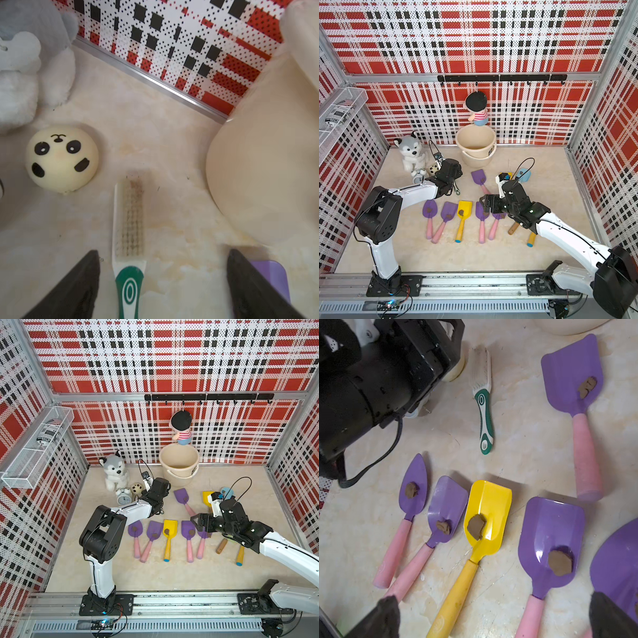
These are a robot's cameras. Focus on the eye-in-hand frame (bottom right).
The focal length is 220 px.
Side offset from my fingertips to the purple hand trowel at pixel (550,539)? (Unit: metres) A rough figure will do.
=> right: 0.07
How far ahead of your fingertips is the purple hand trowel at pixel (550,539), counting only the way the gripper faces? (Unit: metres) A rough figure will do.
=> 0.14
